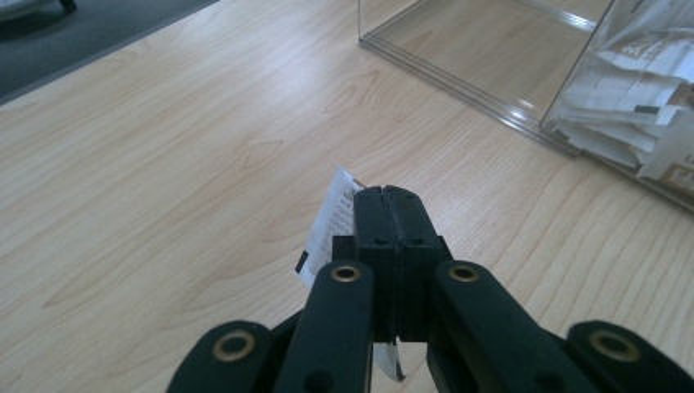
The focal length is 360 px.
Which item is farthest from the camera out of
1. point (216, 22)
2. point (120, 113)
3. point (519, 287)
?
point (216, 22)

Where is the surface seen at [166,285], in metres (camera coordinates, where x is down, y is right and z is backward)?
(0.047, -0.094, -0.184)

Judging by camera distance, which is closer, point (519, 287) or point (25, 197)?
point (519, 287)

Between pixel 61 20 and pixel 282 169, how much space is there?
177.7 cm

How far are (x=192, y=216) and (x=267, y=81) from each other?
12.4cm

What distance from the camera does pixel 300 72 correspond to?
0.278m

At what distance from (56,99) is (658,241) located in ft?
1.350

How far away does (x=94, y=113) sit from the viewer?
0.259 m

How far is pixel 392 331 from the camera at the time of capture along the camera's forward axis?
0.082 m

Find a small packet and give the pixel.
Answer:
(331,221)

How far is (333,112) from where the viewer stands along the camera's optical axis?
0.252 m

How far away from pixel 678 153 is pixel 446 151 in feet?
0.385

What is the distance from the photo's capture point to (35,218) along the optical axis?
0.685 feet

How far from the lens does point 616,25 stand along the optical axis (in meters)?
0.203

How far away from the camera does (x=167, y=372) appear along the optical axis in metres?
0.161

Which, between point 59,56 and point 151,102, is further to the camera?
point 59,56

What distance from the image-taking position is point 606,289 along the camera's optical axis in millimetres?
178

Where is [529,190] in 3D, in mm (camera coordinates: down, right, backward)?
(-3, 111, -212)
